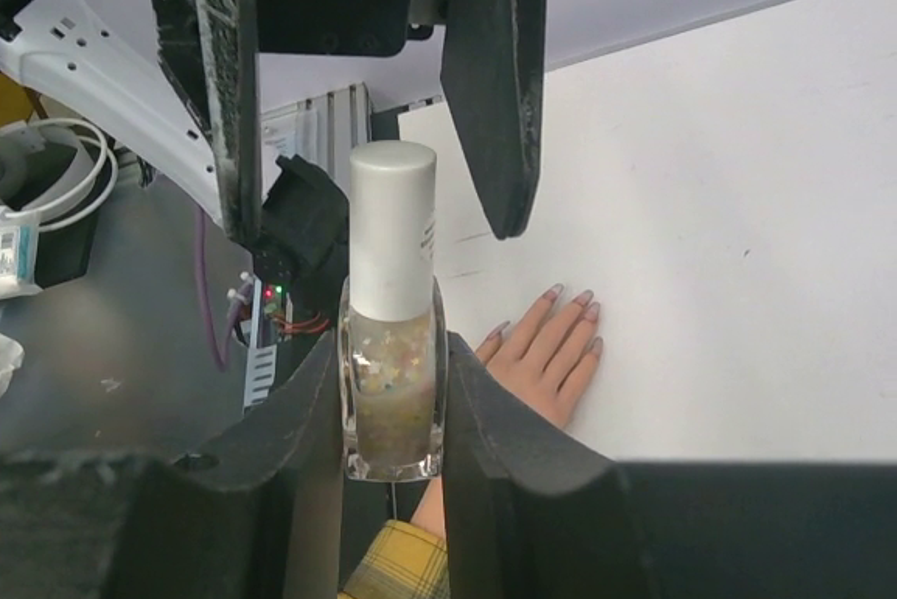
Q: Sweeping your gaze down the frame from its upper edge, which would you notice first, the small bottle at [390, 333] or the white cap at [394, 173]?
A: the white cap
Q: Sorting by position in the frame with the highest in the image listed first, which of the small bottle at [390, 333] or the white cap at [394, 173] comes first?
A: the white cap
